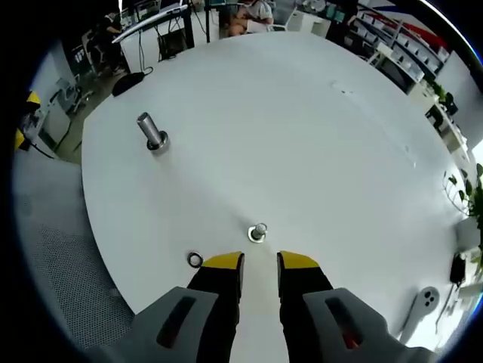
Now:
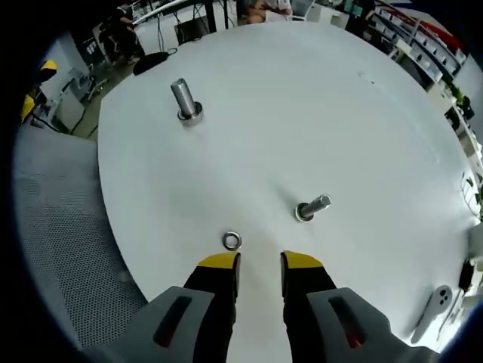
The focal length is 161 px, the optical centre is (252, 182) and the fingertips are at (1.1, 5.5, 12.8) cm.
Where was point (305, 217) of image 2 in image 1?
[257, 238]
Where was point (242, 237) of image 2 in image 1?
[203, 256]
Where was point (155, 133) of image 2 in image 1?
[129, 161]
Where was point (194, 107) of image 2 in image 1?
[160, 137]
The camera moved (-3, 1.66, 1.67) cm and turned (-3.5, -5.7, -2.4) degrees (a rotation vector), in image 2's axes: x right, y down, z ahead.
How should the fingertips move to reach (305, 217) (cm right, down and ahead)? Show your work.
Match in image 1: (257, 238)
Lens distortion: too large to triangulate
Depth by eye: about 14.4 cm
Right of the camera: about 5.0 cm
Down from the camera: about 3.3 cm
Offset = (right, down, depth) - fingertips = (5.0, 3.3, 14.4) - (1.1, 5.5, 12.8) = (3.9, -2.2, 1.6) cm
Between the fingers? no
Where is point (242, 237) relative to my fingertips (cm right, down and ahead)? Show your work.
Match in image 1: (203, 256)
Lens distortion: too large to triangulate
Depth by eye: about 14.9 cm
Right of the camera: about -1.0 cm
Down from the camera: about 5.3 cm
Offset = (right, down, depth) - fingertips = (-1.0, 5.3, 14.9) - (1.1, 5.5, 12.8) = (-2.1, -0.2, 2.1) cm
Between the fingers? no
